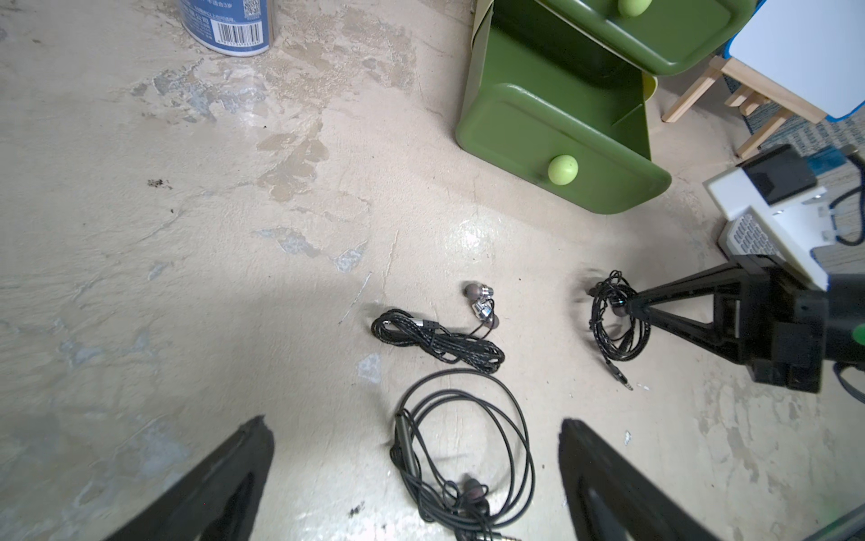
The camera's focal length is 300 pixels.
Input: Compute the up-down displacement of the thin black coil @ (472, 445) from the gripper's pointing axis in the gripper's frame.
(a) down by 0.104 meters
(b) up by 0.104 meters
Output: a
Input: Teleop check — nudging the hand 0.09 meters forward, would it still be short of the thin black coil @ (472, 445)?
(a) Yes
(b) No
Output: b
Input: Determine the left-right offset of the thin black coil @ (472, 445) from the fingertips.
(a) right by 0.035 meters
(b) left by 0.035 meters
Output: a
